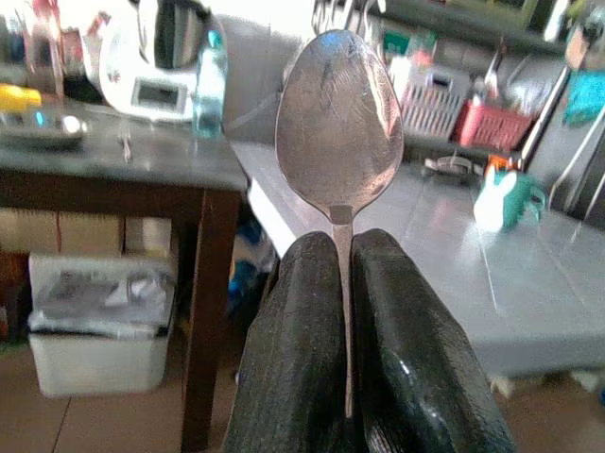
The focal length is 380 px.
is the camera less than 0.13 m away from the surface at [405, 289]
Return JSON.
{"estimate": true}
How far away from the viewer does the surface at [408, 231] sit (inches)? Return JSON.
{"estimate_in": 21.6}
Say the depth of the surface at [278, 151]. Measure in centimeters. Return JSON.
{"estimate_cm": 12.5}
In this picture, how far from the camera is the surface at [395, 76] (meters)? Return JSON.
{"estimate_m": 1.029}
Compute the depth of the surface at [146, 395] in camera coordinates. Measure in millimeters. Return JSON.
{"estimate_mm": 1057}
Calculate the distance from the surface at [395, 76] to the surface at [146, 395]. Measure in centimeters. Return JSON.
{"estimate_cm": 112.0}
